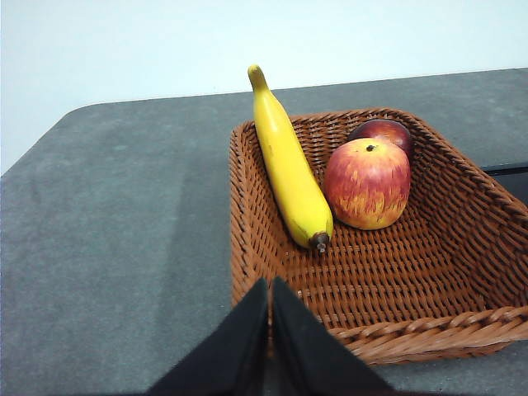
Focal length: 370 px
Q1. quick one: does the darker red fruit at (381, 129) move right or left to get to the banana?
A1. left

Q2. Is the apple narrow enough to fit between fingers with a 0.2 meters opening? Return a boolean.
A2. True

Q3. With the wrist camera held in place, toward which side should the apple be moved to centre it horizontally in the image?
A3. left

